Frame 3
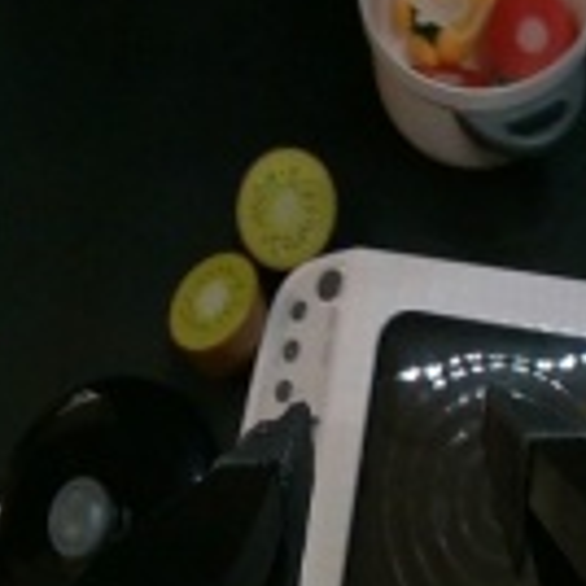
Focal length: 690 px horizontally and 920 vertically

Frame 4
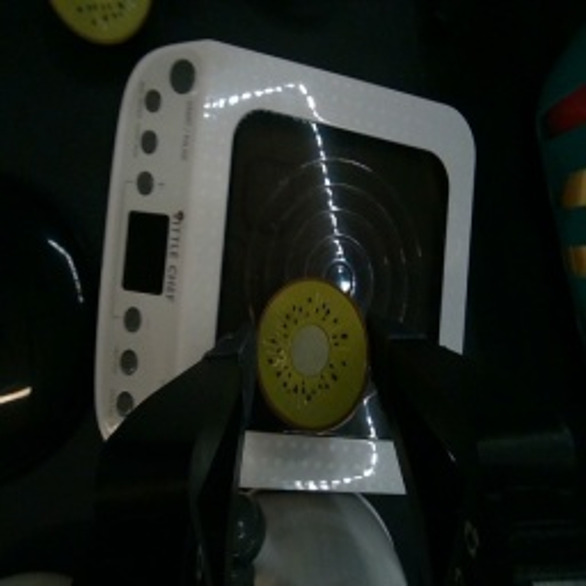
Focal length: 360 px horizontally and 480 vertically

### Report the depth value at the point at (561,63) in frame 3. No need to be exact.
0.29 m

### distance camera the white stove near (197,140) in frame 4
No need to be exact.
0.17 m

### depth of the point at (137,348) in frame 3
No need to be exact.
0.33 m

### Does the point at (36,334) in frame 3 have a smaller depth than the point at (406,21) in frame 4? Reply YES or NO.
NO

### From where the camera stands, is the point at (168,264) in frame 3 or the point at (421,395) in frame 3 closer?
the point at (421,395) in frame 3

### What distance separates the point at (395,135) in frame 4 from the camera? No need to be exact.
0.19 m

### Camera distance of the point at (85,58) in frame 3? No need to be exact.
0.42 m

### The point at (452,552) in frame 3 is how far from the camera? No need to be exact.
0.26 m

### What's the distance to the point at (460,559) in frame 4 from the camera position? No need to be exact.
0.08 m

